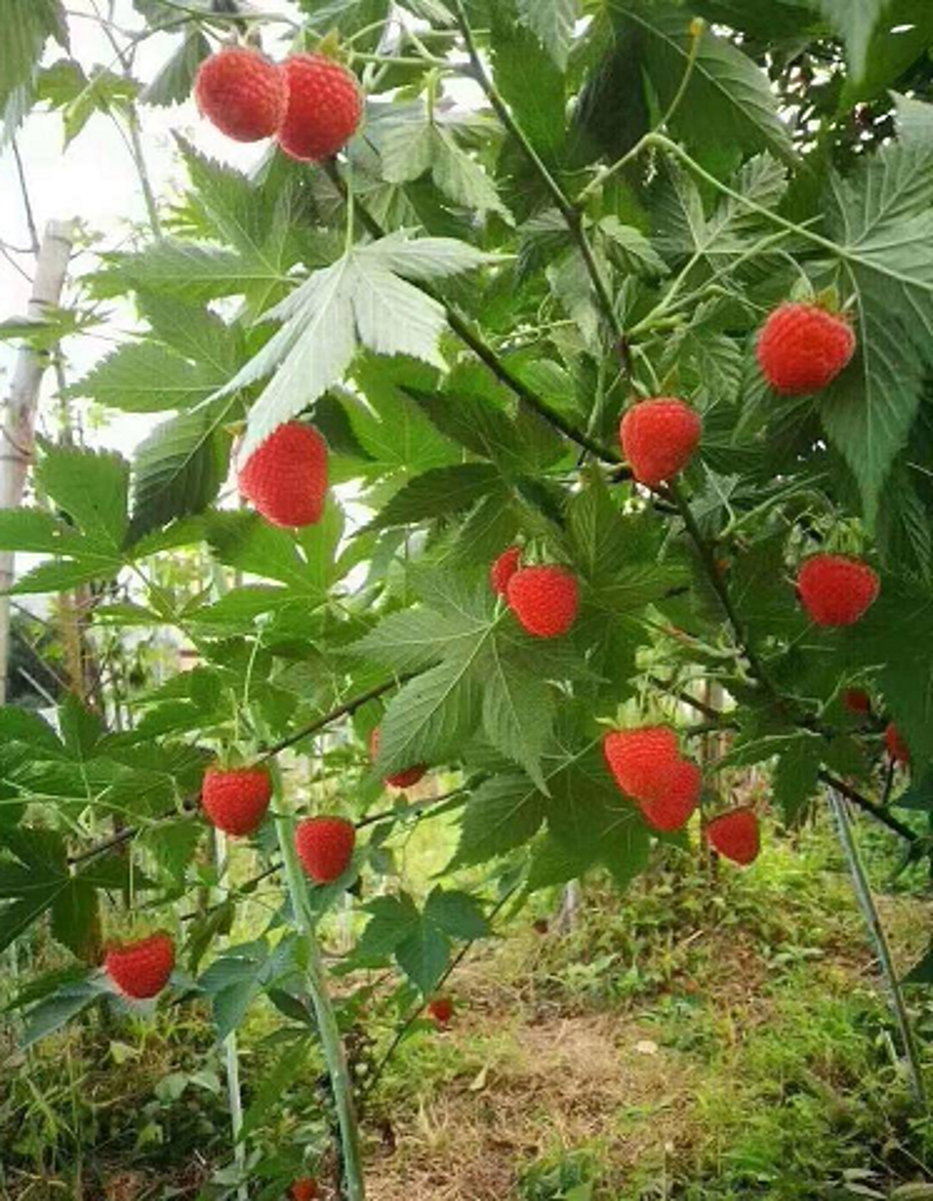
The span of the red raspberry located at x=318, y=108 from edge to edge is 0.7 inches.
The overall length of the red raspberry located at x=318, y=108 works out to 1.0 inches.
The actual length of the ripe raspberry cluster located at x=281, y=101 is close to 1.6 inches.
